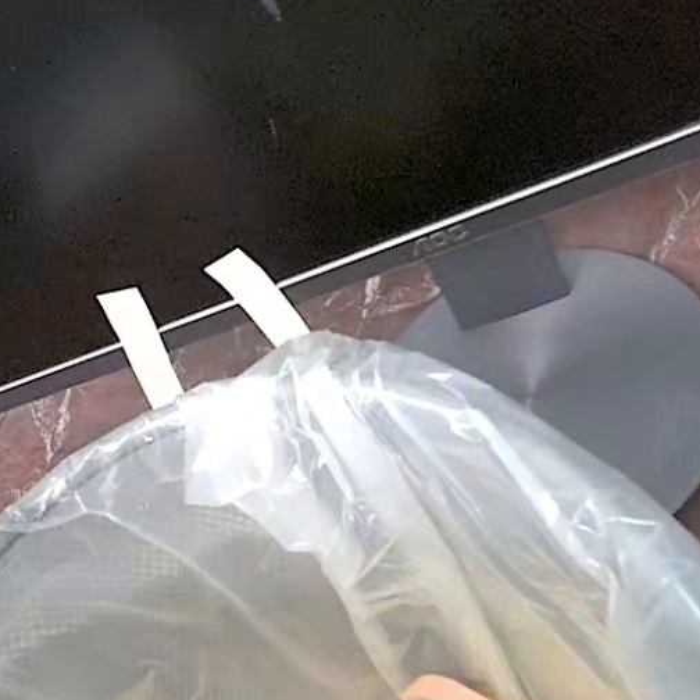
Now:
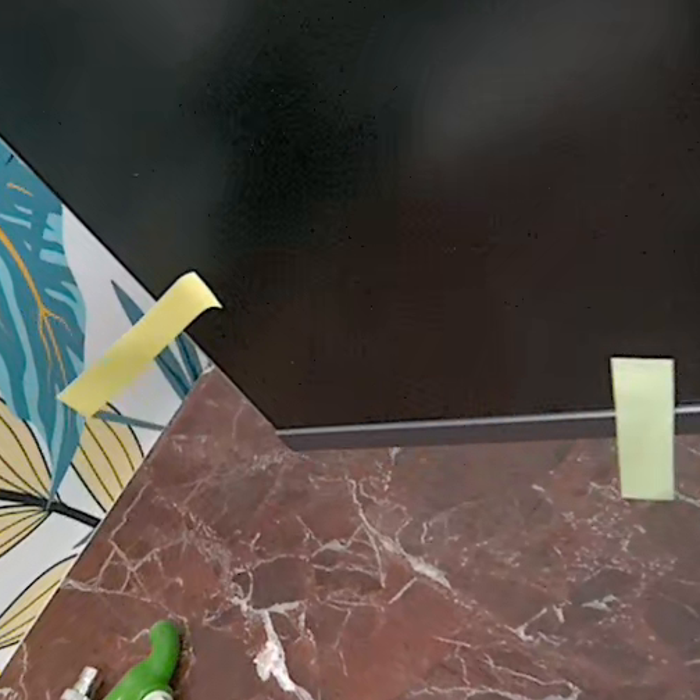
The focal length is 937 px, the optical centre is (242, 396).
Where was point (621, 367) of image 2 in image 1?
[105, 301]
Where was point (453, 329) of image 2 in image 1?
out of view
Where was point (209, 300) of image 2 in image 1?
out of view
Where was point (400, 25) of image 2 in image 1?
out of view
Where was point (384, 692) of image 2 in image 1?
hidden
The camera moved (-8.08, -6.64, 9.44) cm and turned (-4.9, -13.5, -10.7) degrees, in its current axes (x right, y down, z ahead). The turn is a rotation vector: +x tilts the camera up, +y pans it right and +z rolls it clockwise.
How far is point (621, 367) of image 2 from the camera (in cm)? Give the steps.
In image 1: (105, 301)
Lens distortion: small
Without the rotation = (105, 301) rotated by (4.9, 13.5, 10.7) degrees = (353, 216)
Shift in x = 353 − 621 = -268 px
Pixels from centre = 353 − 242 = 111 px
Depth = (focal length × move right − pixels from centre × move ahead) / shift = (937 × (-8.08) − 111 × 9.44) / (-268) = (-7570.96 − 1047.84) / (-268) = -8618.8 / (-268) = 32.2 cm
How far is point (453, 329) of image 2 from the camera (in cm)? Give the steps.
In image 1: out of view, so can't triangulate
Depth by eye ≈ 33.5 cm
